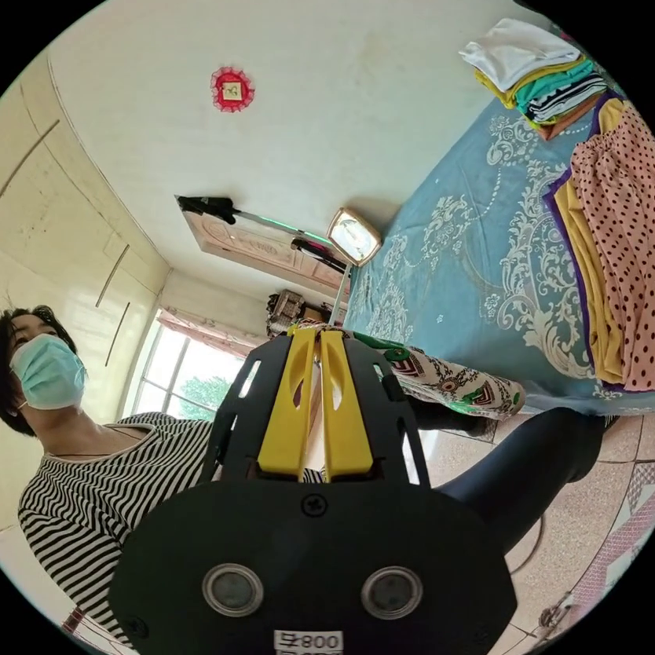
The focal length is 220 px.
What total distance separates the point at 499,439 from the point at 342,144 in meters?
2.100

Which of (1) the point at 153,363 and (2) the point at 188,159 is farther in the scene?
(1) the point at 153,363

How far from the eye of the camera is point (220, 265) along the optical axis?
3.872m

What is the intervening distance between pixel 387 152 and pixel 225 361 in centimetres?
503.2

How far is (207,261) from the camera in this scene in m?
3.848

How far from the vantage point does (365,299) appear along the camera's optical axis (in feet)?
5.996

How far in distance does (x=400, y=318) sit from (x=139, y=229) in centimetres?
483.6

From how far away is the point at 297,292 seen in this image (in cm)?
412.1

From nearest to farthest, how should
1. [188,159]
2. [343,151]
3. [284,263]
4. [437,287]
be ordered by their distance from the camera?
[437,287] → [343,151] → [188,159] → [284,263]

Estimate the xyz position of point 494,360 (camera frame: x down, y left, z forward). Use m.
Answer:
(0.083, -0.443, 0.485)

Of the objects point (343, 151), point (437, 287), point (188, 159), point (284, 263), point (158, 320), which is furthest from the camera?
point (158, 320)

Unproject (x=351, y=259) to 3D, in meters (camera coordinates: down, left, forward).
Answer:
(-0.721, -0.258, 2.280)

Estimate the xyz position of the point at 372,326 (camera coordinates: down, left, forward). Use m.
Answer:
(-0.010, -0.307, 1.480)

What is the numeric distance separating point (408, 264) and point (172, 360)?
18.456ft

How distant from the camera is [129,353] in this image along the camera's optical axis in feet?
12.822

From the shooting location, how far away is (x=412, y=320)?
1001 mm

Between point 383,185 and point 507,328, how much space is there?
150.2 cm

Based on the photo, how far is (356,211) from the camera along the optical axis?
1856 mm

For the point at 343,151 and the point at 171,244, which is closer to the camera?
the point at 343,151

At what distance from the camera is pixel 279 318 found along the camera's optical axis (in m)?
3.921

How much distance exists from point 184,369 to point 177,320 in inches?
48.38

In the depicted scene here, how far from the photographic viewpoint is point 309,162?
4.773ft

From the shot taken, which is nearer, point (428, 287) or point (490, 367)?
point (490, 367)
